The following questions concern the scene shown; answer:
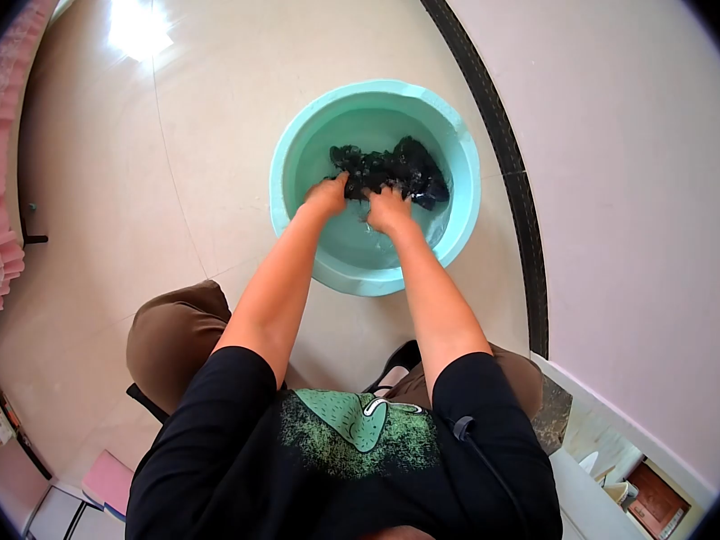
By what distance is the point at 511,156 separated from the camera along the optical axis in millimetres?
577

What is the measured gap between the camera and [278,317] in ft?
1.068

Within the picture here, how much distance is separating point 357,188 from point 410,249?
7.06 inches

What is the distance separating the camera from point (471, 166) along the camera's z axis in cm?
46.6

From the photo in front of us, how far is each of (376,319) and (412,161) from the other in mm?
372

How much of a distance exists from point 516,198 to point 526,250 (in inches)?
5.80

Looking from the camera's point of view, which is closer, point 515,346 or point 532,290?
point 532,290

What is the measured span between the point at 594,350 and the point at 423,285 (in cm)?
60.5

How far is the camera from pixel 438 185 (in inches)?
21.09

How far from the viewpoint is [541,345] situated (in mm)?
695

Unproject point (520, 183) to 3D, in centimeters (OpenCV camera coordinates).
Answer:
(40.1, -21.6, 58.7)

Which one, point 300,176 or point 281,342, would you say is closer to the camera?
point 281,342

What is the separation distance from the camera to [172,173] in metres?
0.545

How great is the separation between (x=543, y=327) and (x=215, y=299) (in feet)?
2.749

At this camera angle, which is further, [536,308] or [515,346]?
[515,346]

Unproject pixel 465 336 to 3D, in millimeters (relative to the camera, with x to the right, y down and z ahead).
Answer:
(132, 83, 325)

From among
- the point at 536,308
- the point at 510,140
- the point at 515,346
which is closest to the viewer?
the point at 510,140

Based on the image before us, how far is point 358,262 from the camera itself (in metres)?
0.536

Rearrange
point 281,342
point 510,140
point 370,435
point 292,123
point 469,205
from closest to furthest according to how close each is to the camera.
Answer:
point 370,435 → point 281,342 → point 292,123 → point 469,205 → point 510,140

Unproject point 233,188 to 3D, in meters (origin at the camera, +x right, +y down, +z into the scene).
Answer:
(-0.290, -0.188, 0.575)

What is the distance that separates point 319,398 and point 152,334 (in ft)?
0.629

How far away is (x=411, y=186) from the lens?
0.534 metres

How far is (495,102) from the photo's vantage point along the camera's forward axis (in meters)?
0.534
